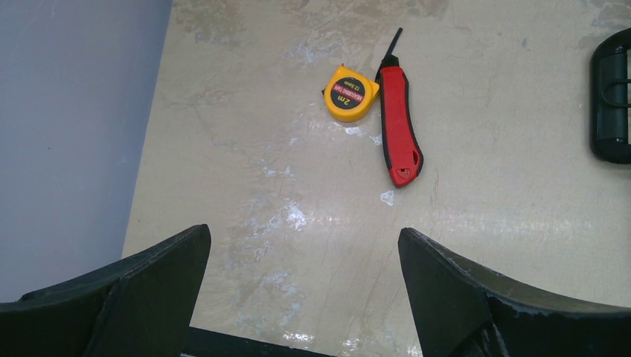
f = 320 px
- Where's the yellow tape measure relative to the claw, left or right?
[1] left
[2] right
- 2
- Should the hand be moved left or right to match up with the case handle?
[1] left
[2] right
- 2
- Determine if the red folding knife is positioned left of the end effector.
[1] Yes
[2] No
- 2
- how far ahead along the gripper direction is the red folding knife
[1] 20.1 cm
[2] 30.7 cm
- 1
